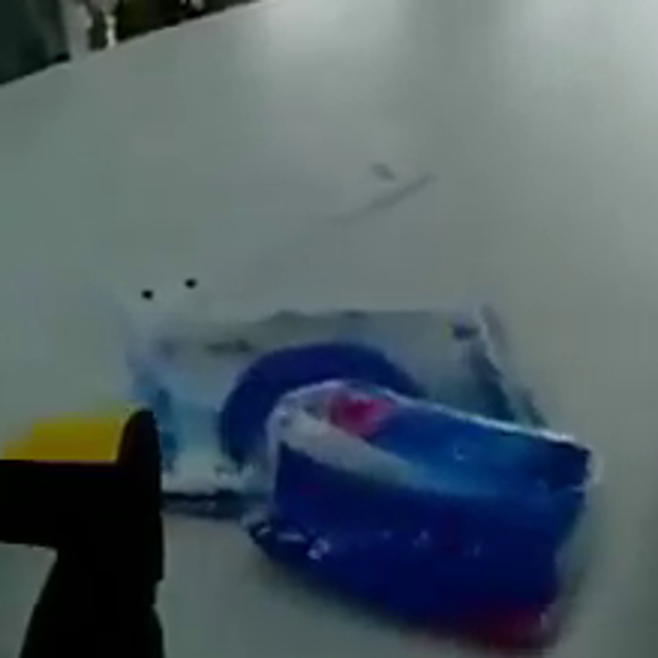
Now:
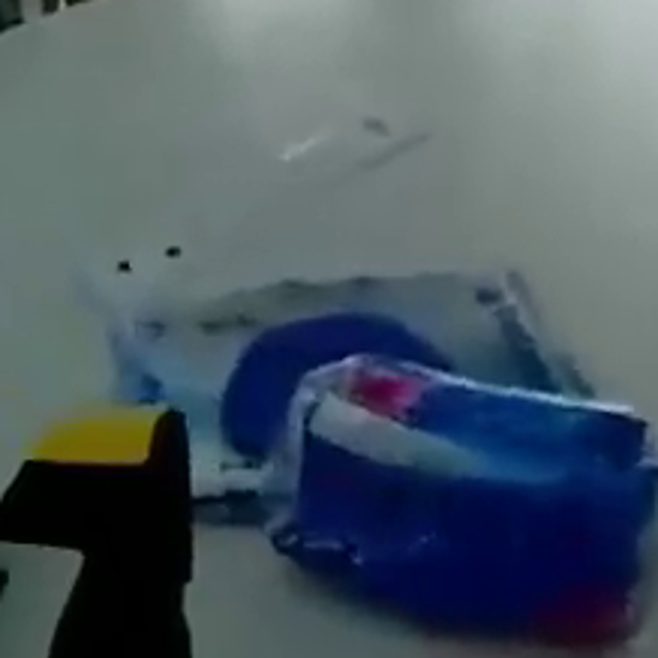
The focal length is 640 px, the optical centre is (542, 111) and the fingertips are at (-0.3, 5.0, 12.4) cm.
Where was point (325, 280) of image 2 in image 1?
[318, 313]
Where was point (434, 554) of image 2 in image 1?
[383, 553]
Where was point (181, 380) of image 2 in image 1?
[187, 395]
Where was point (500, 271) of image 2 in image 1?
[475, 308]
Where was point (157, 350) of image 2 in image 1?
[169, 368]
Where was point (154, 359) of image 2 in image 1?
[166, 376]
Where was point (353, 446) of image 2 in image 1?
[318, 456]
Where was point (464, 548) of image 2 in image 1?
[408, 551]
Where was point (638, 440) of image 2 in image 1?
[581, 466]
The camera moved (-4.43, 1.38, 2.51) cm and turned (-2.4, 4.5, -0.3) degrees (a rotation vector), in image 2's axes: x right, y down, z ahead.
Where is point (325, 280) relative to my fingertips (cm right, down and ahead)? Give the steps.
Same point in image 1: (318, 313)
Lens distortion: too large to triangulate
Depth ~ 31.3 cm
Right of the camera ~ -11.3 cm
Down from the camera ~ 8.9 cm
From the fingertips = (right, down, depth) - fingertips = (-11.3, 8.9, 31.3) - (-0.3, 5.0, 12.4) = (-11.0, 3.9, 18.9) cm
Between the fingers? no
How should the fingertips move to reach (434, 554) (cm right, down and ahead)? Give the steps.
Same point in image 1: (383, 553)
Lens distortion: too large to triangulate
Depth ~ 18.7 cm
Right of the camera ~ -3.9 cm
Down from the camera ~ 15.9 cm
From the fingertips = (right, down, depth) - fingertips = (-3.9, 15.9, 18.7) - (-0.3, 5.0, 12.4) = (-3.6, 10.9, 6.3) cm
Between the fingers? no
